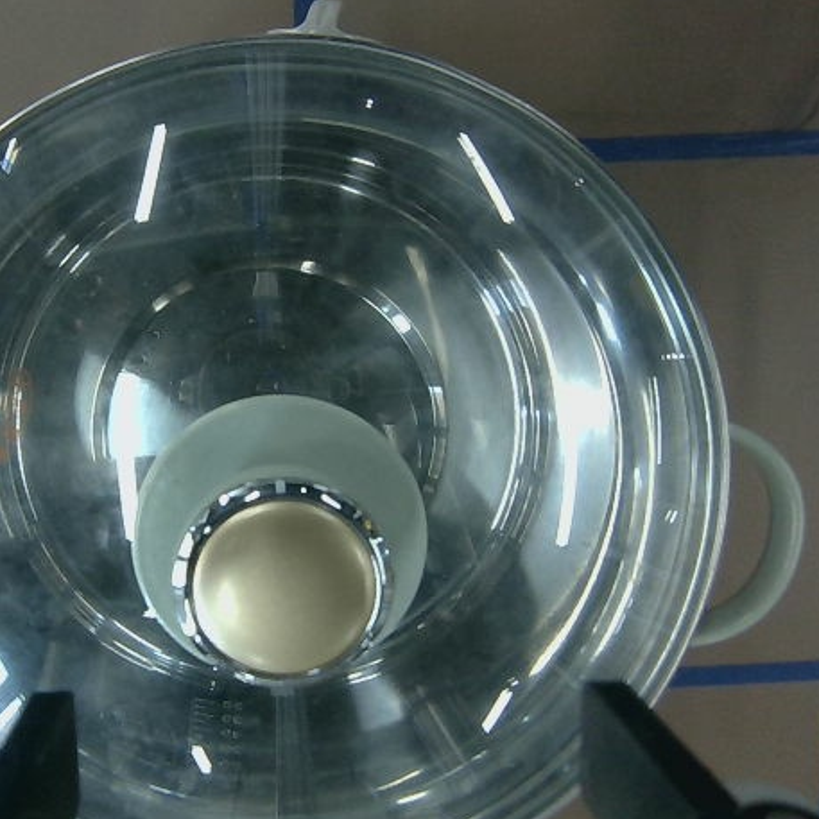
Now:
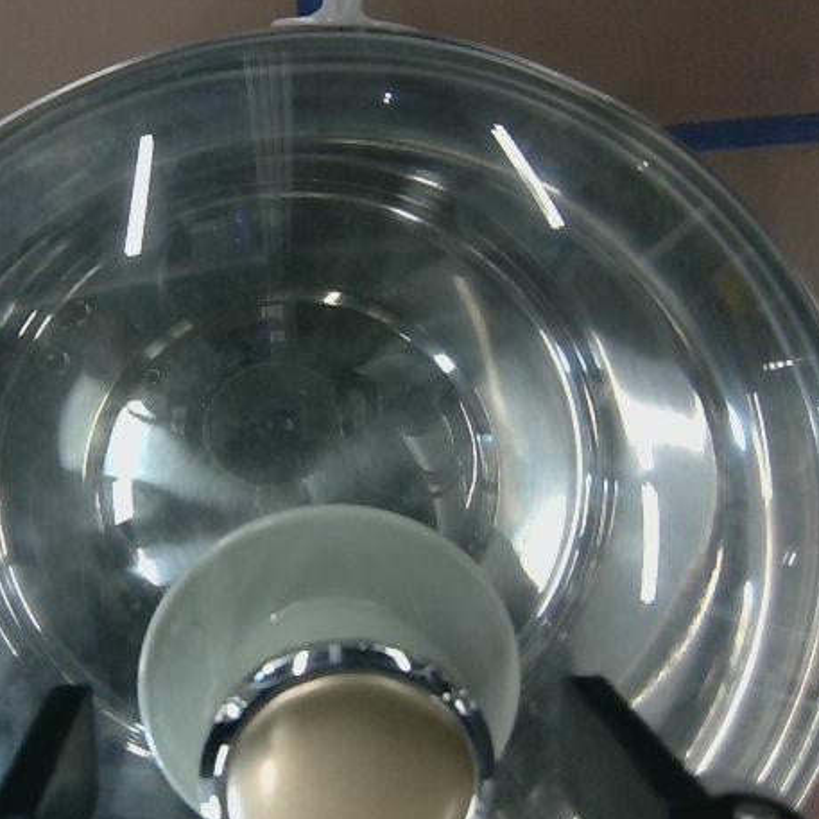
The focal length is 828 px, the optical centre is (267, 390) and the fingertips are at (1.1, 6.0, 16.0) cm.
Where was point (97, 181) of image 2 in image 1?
[121, 147]
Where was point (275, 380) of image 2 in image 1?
[259, 333]
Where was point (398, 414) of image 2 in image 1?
[363, 370]
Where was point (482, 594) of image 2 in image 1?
[402, 474]
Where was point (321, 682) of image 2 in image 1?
[269, 505]
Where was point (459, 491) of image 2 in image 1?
[414, 439]
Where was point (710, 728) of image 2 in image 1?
[591, 649]
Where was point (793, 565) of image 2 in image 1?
[673, 521]
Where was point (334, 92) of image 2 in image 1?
[319, 87]
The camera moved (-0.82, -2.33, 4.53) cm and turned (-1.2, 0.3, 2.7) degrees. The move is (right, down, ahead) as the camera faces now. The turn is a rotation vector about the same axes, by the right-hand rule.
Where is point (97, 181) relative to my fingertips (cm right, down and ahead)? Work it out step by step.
Same point in image 1: (121, 147)
Lens distortion: small
Without the rotation = (121, 147) rotated by (1.2, -0.3, -2.7) degrees = (104, 135)
Parallax in y = 135 - 181 = -46 px
Pixels from centre = 135 - 390 = -255 px
Depth = (focal length × move down - pixels from centre × move ahead) / parallax = (828 × (-2.33) - (-255) × 4.53) / (-46) = (-1929.24 - (-1155.15)) / (-46) = -774.09 / (-46) = 16.8 cm
Right of the camera = (x - centre x) × depth / focal length = (97 - 267) × 16.8 / 828 = -3.4 cm
Down from the camera = (y - centre y) × depth / focal length = (181 - 390) × 16.8 / 828 = -4.2 cm
From the fingertips = (right, down, depth) - fingertips = (-3.4, -4.2, 16.8) - (1.1, 6.0, 16.0) = (-4.5, -10.2, 0.8) cm
Between the fingers? no
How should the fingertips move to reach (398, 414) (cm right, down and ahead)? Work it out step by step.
Same point in image 1: (363, 370)
Lens distortion: small
Without the rotation = (363, 370) rotated by (1.2, -0.3, -2.7) degrees = (357, 348)
Parallax in y = 348 - 414 = -66 px
Pixels from centre = 348 - 390 = -42 px
Depth = (focal length × move down - pixels from centre × move ahead) / parallax = (828 × (-2.33) - (-42) × 4.53) / (-66) = (-1929.24 - (-190.26)) / (-66) = -1738.98 / (-66) = 26.3 cm
Right of the camera = (x - centre x) × depth / focal length = (398 - 267) × 26.3 / 828 = 4.2 cm
Down from the camera = (y - centre y) × depth / focal length = (414 - 390) × 26.3 / 828 = 0.8 cm
From the fingertips = (right, down, depth) - fingertips = (4.2, 0.8, 26.3) - (1.1, 6.0, 16.0) = (3.1, -5.2, 10.3) cm
Between the fingers? no
